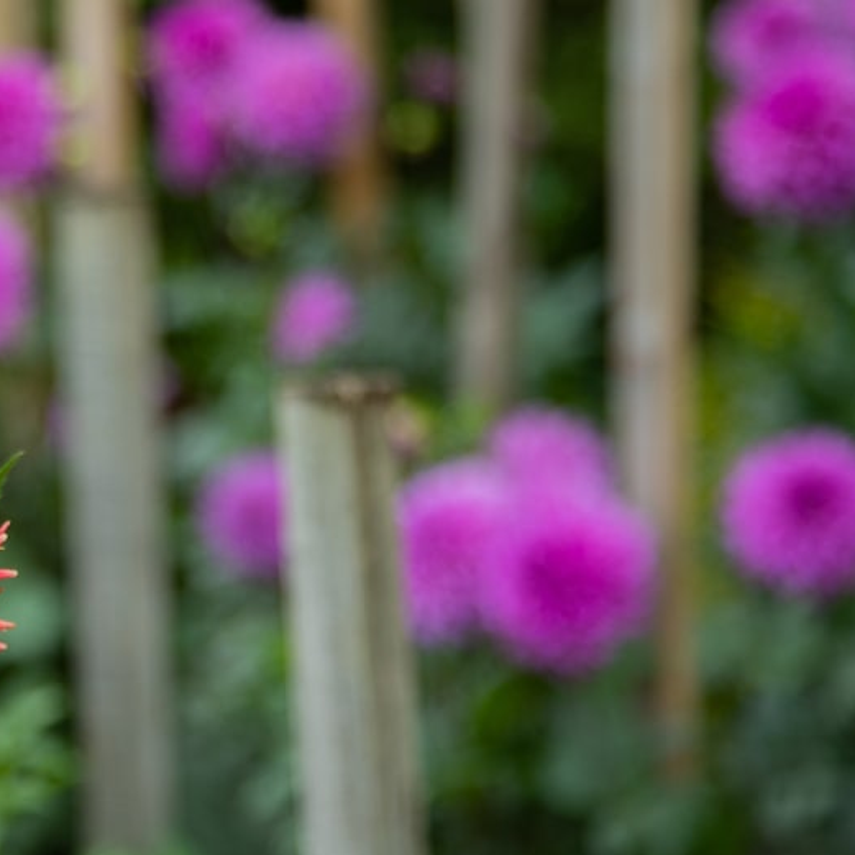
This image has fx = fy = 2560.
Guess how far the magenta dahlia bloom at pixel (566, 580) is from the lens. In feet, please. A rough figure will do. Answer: 5 feet
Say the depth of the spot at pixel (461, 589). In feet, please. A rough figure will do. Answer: 5 feet
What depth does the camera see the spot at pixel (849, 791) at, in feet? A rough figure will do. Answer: 5 feet
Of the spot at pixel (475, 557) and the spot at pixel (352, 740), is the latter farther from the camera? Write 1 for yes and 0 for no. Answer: 0
